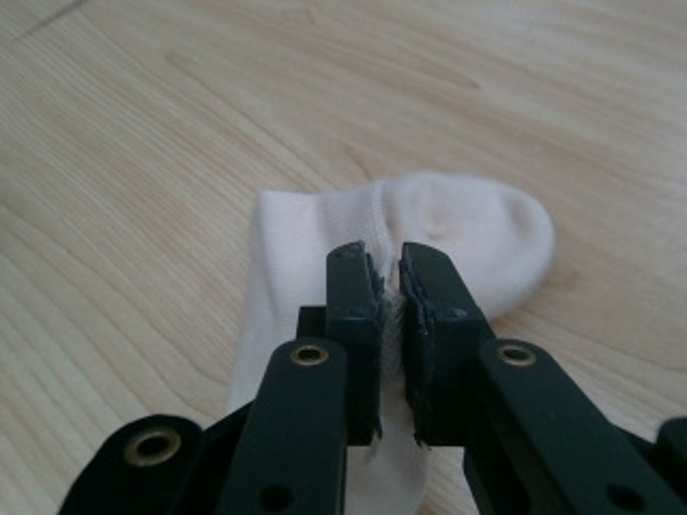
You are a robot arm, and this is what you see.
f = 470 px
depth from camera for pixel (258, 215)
Depth: 0.169 metres.

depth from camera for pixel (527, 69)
Depth: 0.196 metres.

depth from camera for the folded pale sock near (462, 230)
Depth: 0.144 metres.

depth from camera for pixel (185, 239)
Depth: 0.175 metres.

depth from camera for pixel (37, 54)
Depth: 0.249 metres.

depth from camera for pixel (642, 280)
Depth: 0.144 metres.

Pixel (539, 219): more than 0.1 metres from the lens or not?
yes

